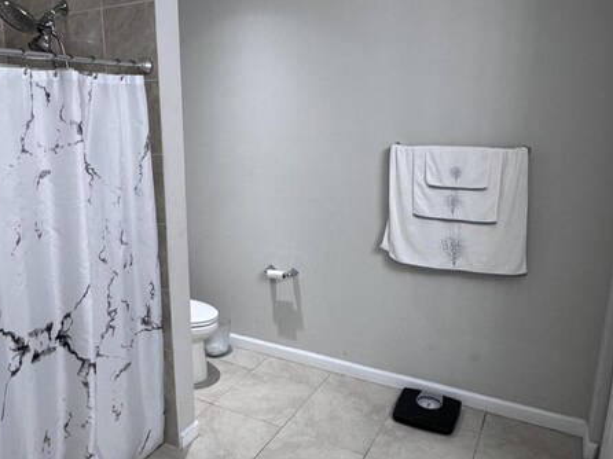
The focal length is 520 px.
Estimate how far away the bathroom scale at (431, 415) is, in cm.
249.8
